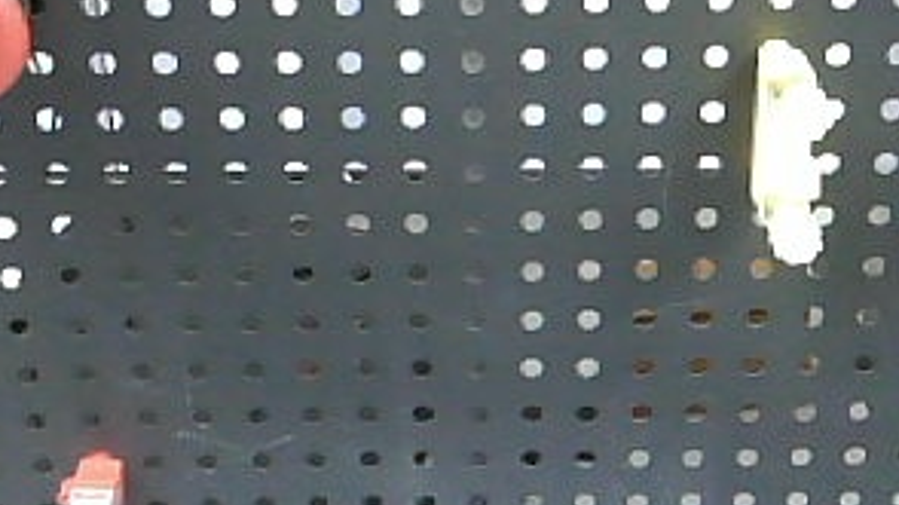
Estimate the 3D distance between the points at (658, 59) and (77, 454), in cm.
20.5
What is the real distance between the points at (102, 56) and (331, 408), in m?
0.12
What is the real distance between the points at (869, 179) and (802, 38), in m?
0.05
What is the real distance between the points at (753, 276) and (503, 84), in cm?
9.0
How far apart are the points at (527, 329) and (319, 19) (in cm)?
10.7
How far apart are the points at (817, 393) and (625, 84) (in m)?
0.11
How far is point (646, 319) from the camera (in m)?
0.42
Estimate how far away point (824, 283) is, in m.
0.42
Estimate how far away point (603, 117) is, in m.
0.40
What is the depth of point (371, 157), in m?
0.40
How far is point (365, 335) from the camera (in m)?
0.42
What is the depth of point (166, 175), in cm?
40.0
